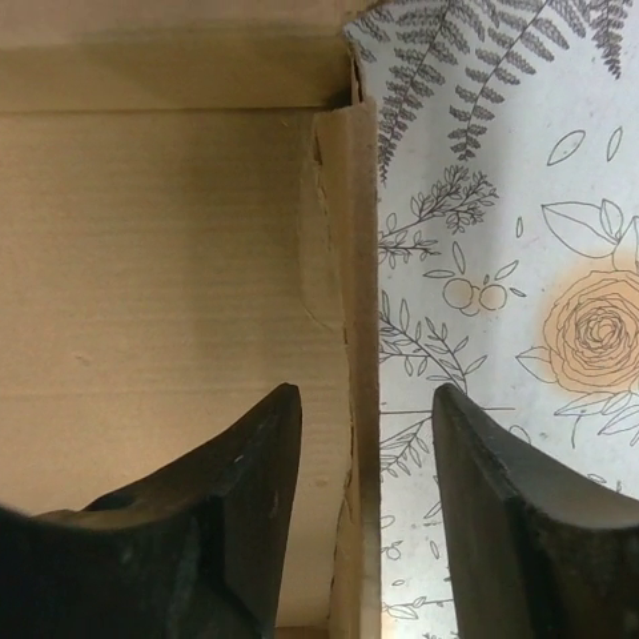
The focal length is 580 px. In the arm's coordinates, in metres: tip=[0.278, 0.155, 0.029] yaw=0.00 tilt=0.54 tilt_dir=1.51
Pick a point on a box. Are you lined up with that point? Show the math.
Box: at (87, 176)
Going straight down, the gripper lands at: (365, 396)
Error right in the image ≈ -0.074 m
Error up in the image ≈ 0.055 m
Image right, in the arm's axes = (cos(yaw), sin(yaw)) = (cos(0.00), sin(0.00)) = (1.000, 0.000)
Image up, in the arm's axes = (-sin(yaw), cos(yaw)) = (0.000, 1.000)
Move = error right * image right + error up * image up = -0.074 * (1.000, 0.000) + 0.055 * (0.000, 1.000) = (-0.074, 0.055) m
New position = tip + move = (0.278, 0.155) + (-0.074, 0.055) = (0.204, 0.210) m
Length of the move = sqrt((-0.074)^2 + 0.055^2) = 0.092 m
Lined up (within 0.02 m)? 0.092 >= 0.02, so no
